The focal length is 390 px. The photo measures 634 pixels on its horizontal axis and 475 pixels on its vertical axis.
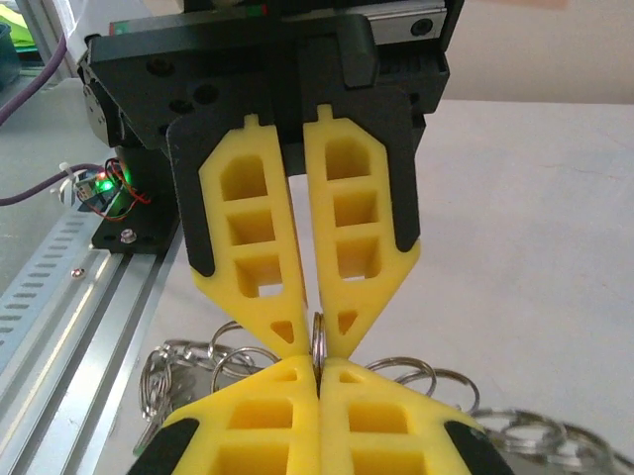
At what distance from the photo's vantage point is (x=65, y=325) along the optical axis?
0.963ft

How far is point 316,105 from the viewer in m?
0.091

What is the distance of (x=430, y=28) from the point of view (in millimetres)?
108

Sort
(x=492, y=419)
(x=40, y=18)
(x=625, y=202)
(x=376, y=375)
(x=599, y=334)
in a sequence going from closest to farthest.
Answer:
(x=376, y=375)
(x=492, y=419)
(x=599, y=334)
(x=625, y=202)
(x=40, y=18)

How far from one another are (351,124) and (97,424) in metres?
0.254

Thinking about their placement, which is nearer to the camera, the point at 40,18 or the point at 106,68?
the point at 106,68

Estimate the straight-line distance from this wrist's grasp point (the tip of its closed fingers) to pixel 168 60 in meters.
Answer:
0.085

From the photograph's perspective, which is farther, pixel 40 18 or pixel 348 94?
pixel 40 18

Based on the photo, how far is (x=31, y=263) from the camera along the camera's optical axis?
338 millimetres

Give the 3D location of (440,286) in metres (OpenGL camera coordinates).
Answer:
(0.106, -0.041, -0.328)

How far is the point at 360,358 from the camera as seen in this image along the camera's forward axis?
0.278 metres

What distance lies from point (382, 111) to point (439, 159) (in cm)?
40.9

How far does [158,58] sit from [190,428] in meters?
0.084

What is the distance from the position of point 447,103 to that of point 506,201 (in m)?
0.242

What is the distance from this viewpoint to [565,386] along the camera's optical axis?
0.863ft

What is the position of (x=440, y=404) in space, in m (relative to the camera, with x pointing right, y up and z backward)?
(0.022, -0.029, -0.068)

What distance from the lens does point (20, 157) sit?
45.8 cm

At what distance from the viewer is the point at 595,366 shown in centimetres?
27.4

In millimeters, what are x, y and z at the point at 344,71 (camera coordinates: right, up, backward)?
(7, 39, -90)

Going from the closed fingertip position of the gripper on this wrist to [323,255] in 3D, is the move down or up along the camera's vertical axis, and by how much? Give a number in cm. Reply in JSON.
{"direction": "up", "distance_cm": 2.9}

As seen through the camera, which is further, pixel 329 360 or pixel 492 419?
pixel 492 419

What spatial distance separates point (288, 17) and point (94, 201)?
0.353 metres

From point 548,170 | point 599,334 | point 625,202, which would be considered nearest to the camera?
point 599,334

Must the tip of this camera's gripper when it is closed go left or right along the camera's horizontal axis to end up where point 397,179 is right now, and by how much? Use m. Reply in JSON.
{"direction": "right", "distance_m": 0.018}

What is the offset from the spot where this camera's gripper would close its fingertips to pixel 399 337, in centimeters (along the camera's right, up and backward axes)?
(6.2, -4.2, -19.7)

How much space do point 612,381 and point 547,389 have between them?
48 mm

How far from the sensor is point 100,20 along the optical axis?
0.289 m
